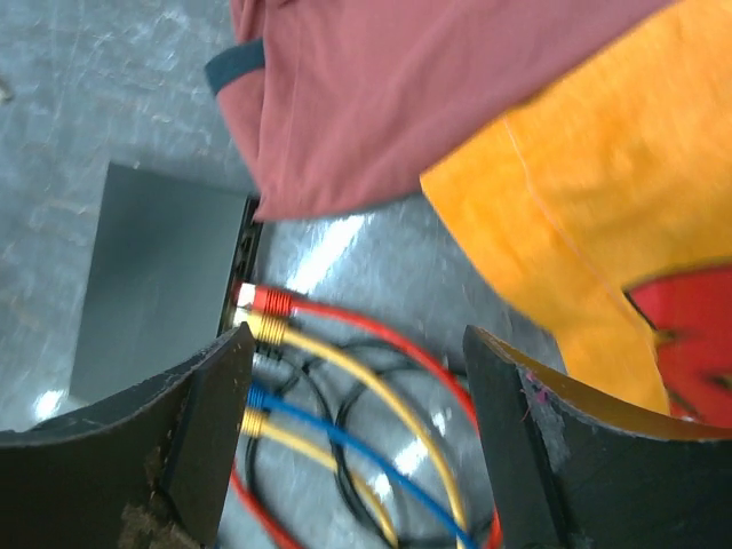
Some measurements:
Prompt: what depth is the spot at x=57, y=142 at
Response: Close to 0.315 metres.

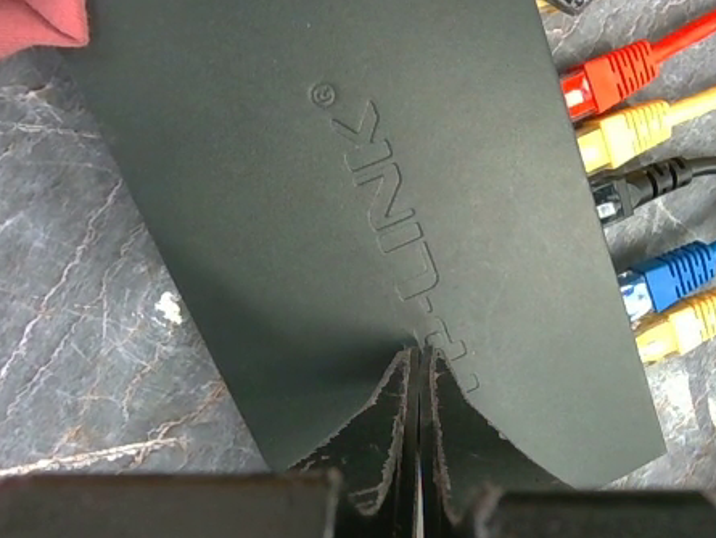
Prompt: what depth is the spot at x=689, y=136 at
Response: Close to 0.181 metres.

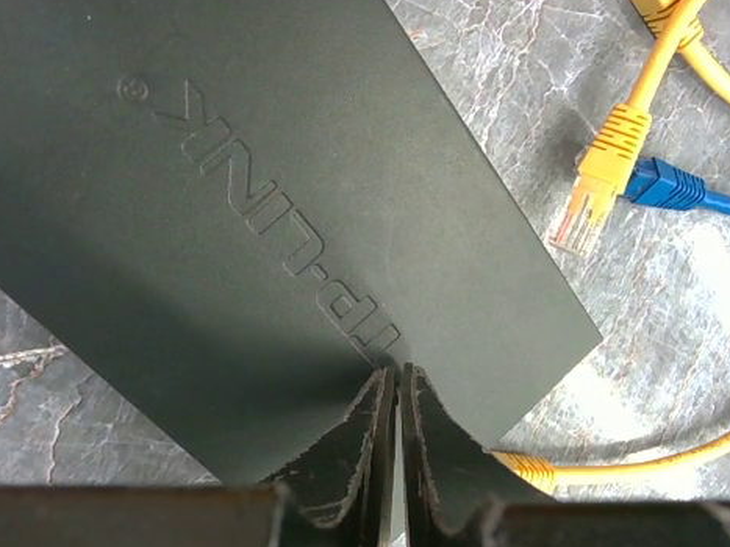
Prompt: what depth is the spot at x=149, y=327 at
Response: Close to 0.133 metres.

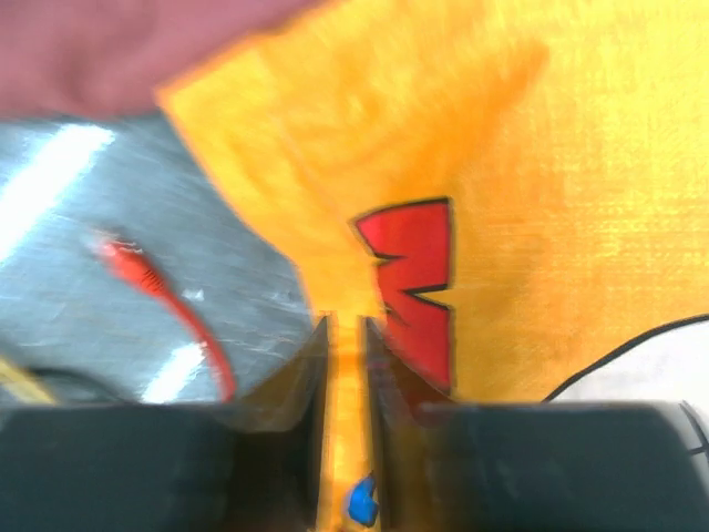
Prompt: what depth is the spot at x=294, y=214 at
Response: Close to 0.215 metres.

